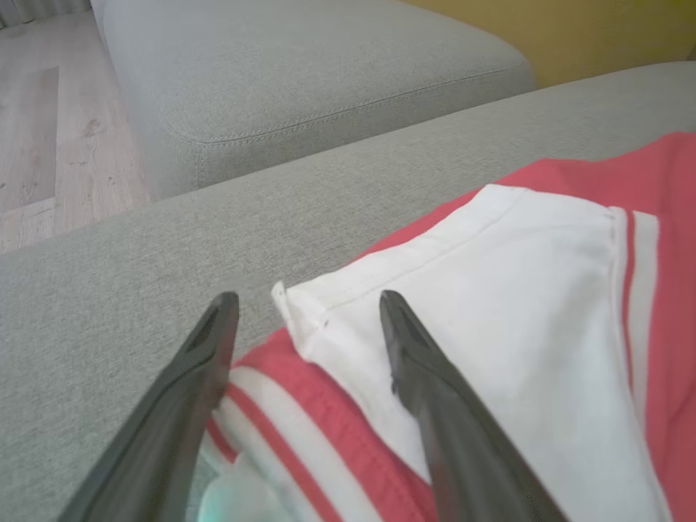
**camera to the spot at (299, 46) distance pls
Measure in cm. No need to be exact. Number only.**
48

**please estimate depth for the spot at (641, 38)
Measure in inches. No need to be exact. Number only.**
22

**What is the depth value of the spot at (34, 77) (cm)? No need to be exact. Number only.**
145

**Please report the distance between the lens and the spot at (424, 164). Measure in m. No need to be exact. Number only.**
0.25

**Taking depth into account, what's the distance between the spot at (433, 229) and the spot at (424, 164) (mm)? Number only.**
109

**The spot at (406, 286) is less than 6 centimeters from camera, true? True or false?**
false

